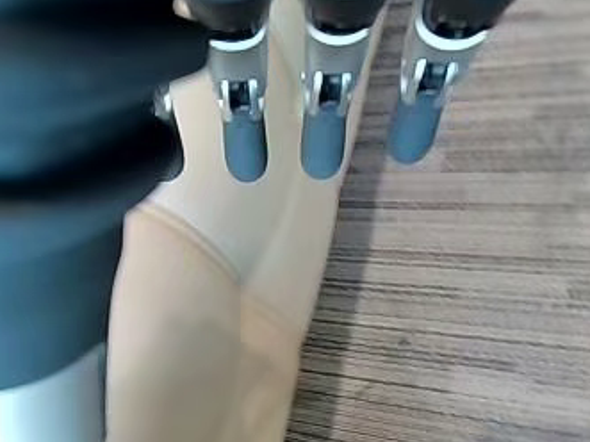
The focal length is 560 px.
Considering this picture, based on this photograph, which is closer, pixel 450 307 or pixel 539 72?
pixel 450 307

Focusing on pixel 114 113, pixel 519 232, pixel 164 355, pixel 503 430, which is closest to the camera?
pixel 114 113

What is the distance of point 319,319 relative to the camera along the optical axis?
652 mm

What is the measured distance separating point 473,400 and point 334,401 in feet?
0.446

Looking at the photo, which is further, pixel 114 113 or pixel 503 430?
pixel 503 430

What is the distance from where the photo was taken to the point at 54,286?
0.194ft

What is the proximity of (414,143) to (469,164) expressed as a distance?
1.850 feet

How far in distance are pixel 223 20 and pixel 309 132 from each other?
0.064 meters

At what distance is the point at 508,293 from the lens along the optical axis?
621 mm

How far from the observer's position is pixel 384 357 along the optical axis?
2.011 feet

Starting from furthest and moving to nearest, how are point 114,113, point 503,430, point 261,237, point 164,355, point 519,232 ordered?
point 519,232
point 503,430
point 261,237
point 164,355
point 114,113

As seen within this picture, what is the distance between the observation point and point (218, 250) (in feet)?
1.113

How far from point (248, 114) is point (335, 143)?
3.3 centimetres

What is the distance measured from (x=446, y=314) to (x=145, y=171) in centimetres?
59.7

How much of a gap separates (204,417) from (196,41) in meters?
0.288

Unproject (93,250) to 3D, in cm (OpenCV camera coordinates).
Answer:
(-2.3, 0.3, 6.3)

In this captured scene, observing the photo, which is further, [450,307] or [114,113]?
[450,307]

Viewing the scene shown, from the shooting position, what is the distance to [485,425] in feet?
1.837

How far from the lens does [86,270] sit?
6.3cm

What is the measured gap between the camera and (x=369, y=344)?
624 millimetres

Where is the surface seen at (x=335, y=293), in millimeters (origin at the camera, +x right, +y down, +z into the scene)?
(48, 86, 664)

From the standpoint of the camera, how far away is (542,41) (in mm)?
770

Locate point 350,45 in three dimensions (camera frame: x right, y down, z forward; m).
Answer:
(0.012, -0.040, 0.140)
